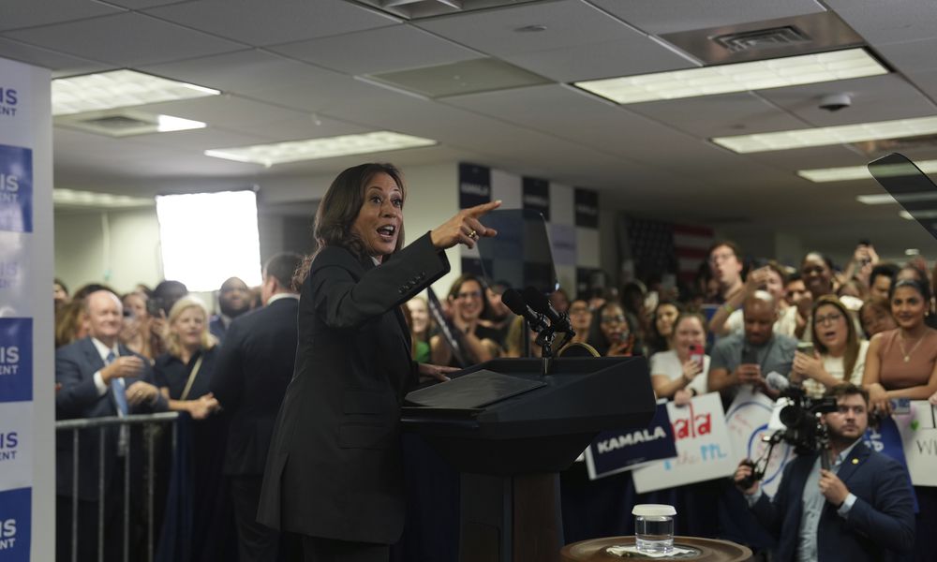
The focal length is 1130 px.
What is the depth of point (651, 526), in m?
2.186
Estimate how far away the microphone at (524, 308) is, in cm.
220.3
